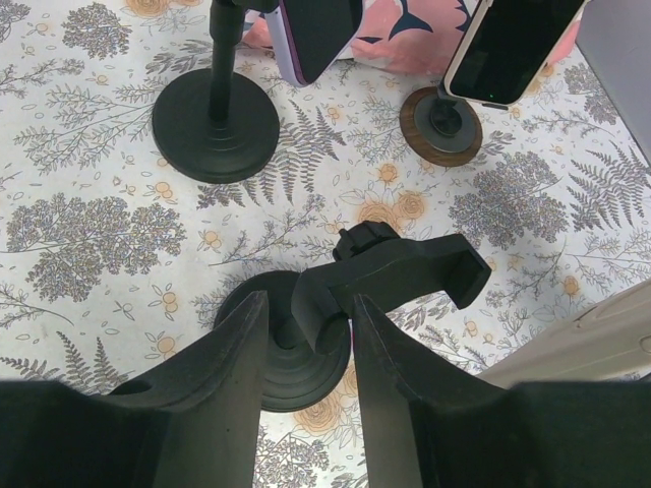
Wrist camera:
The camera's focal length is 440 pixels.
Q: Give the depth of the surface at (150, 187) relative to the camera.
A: 14.5 in.
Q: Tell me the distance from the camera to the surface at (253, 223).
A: 15.1 in.
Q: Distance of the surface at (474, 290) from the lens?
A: 7.1 in.
